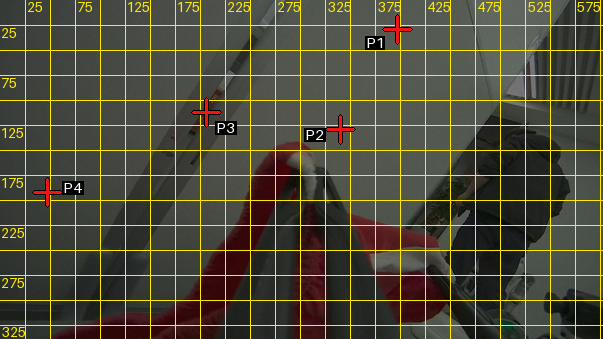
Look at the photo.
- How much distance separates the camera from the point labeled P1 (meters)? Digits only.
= 0.566
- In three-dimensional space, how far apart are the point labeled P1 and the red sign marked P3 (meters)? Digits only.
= 0.498
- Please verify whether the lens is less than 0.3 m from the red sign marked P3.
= No.
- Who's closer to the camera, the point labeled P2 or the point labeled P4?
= point labeled P4
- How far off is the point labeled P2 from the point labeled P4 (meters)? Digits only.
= 0.585
